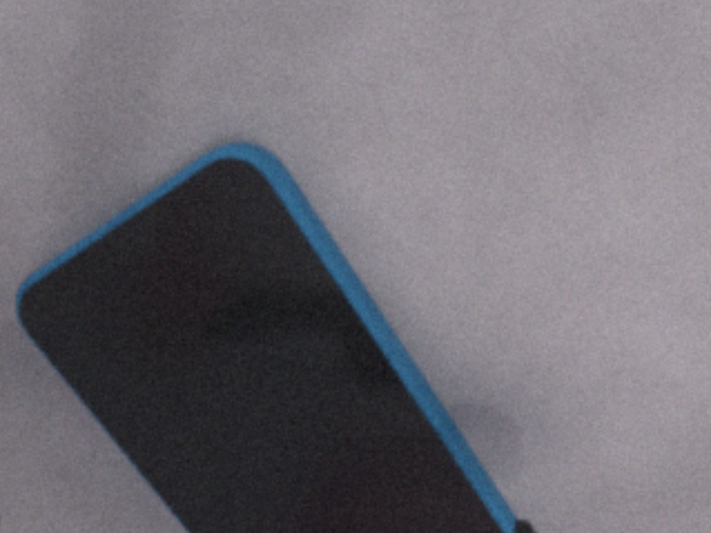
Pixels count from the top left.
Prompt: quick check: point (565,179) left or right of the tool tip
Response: right

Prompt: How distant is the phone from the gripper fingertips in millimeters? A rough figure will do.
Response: 39 mm

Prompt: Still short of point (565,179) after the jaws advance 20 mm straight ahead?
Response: yes

